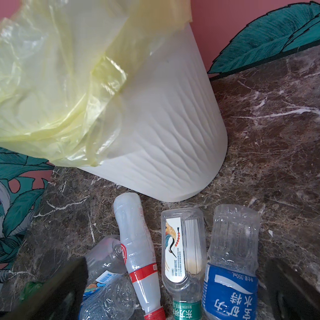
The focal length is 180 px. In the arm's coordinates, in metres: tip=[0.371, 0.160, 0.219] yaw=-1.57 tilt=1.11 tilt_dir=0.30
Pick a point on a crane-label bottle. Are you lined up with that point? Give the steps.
Crane-label bottle: pixel (182, 249)
Where the gripper would land if it went straight down: (240, 278)
Offset right in the picture ~ -0.070 m
Offset up in the picture ~ 0.032 m
Picture right, in the arm's axes = (cos(yaw), sin(yaw)) = (cos(-1.57), sin(-1.57)) = (0.001, -1.000)
Picture up, in the arm's axes = (-sin(yaw), cos(yaw)) = (1.000, 0.001)
Move = offset right * picture right + offset up * picture up = -0.070 * (0.001, -1.000) + 0.032 * (1.000, 0.001) = (0.032, 0.070) m
Target = tip + move = (0.371, 0.160) + (0.032, 0.070) = (0.403, 0.230) m
Distance to move = sqrt(0.032**2 + 0.070**2) = 0.077 m
Lined up (within 0.02 m)? 0.077 >= 0.02, so no
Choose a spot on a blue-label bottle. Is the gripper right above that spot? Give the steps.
Blue-label bottle: pixel (231, 277)
Where the gripper would land if it went straight down: (240, 278)
Offset right in the picture ~ -0.009 m
Offset up in the picture ~ 0.001 m
Picture right, in the arm's axes = (cos(yaw), sin(yaw)) = (cos(-1.57), sin(-1.57)) = (0.001, -1.000)
Picture up, in the arm's axes = (-sin(yaw), cos(yaw)) = (1.000, 0.001)
Move = offset right * picture right + offset up * picture up = -0.009 * (0.001, -1.000) + 0.001 * (1.000, 0.001) = (0.001, 0.009) m
Target = tip + move = (0.371, 0.160) + (0.001, 0.009) = (0.372, 0.169) m
Distance to move = sqrt(0.001**2 + 0.009**2) = 0.009 m
Lined up (within 0.02 m)? 0.009 < 0.02, so yes
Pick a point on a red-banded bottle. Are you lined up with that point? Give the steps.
Red-banded bottle: pixel (139, 249)
Where the gripper would land if it went straight down: (240, 278)
Offset right in the picture ~ -0.156 m
Offset up in the picture ~ 0.040 m
Picture right, in the arm's axes = (cos(yaw), sin(yaw)) = (cos(-1.57), sin(-1.57)) = (0.001, -1.000)
Picture up, in the arm's axes = (-sin(yaw), cos(yaw)) = (1.000, 0.001)
Move = offset right * picture right + offset up * picture up = -0.156 * (0.001, -1.000) + 0.040 * (1.000, 0.001) = (0.040, 0.156) m
Target = tip + move = (0.371, 0.160) + (0.040, 0.156) = (0.411, 0.316) m
Distance to move = sqrt(0.040**2 + 0.156**2) = 0.161 m
Lined up (within 0.02 m)? 0.161 >= 0.02, so no
